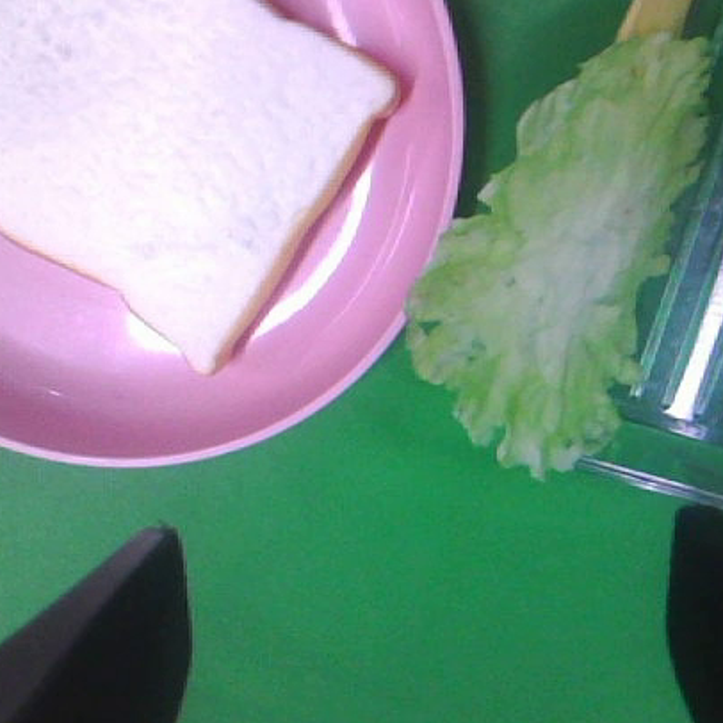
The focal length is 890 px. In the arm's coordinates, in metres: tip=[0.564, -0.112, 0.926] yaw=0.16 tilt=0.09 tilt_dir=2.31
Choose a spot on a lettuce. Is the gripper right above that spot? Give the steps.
Lettuce: at (524, 298)
Spot straight below the gripper: (426, 368)
Error right in the picture ≈ 0.024 m
Error up in the picture ≈ 0.013 m
Picture right, in the arm's axes = (cos(yaw), sin(yaw)) = (cos(0.16), sin(0.16)) = (0.987, 0.159)
Picture up, in the arm's axes = (-sin(yaw), cos(yaw)) = (-0.159, 0.987)
Move = error right × picture right + error up × picture up = 0.024 × (0.987, 0.159) + 0.013 × (-0.159, 0.987) = (0.022, 0.017) m
New position = tip + move = (0.564, -0.112) + (0.022, 0.017) = (0.586, -0.095) m
Length of the move = √(0.022² + 0.017²) = 0.028 m
Lined up (within 0.02 m)? 0.028 ≥ 0.02, so no
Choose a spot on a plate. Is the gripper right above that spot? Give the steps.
Plate: at (13, 348)
Spot straight below the gripper: (426, 368)
Error right in the picture ≈ -0.133 m
Error up in the picture ≈ -0.018 m (measured parallel to the ground, though from here the point appears above the landing spot)
Picture right, in the arm's axes = (cos(yaw), sin(yaw)) = (cos(0.16), sin(0.16)) = (0.987, 0.159)
Picture up, in the arm's axes = (-sin(yaw), cos(yaw)) = (-0.159, 0.987)
Move = error right × picture right + error up × picture up = -0.133 × (0.987, 0.159) + (-0.018) × (-0.159, 0.987) = (-0.128, -0.039) m
New position = tip + move = (0.564, -0.112) + (-0.128, -0.039) = (0.436, -0.151) m
Length of the move = √((-0.128)² + (-0.039)²) = 0.134 m
Lined up (within 0.02 m)? 0.134 ≥ 0.02, so no
